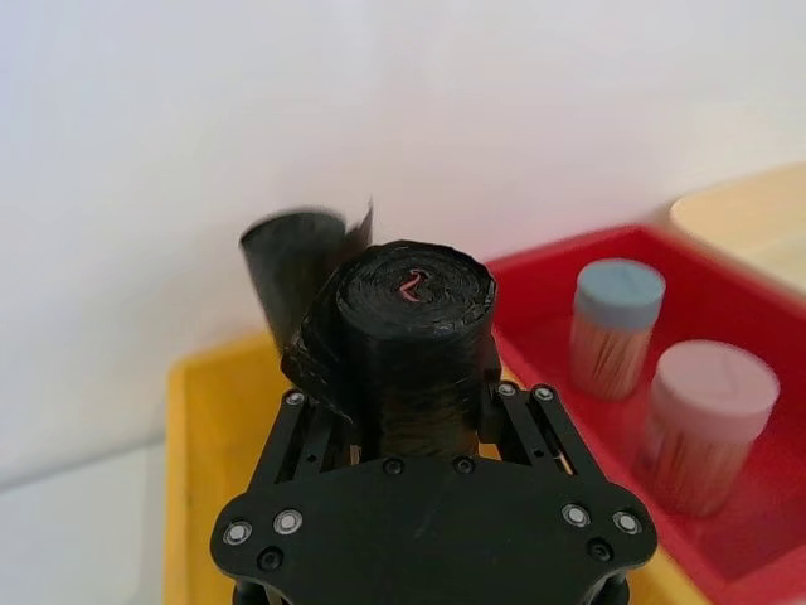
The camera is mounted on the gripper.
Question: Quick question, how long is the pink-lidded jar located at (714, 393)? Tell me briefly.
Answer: About 9.0 centimetres, I think.

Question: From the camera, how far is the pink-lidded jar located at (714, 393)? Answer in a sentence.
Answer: It's roughly 22.5 centimetres from the lens.

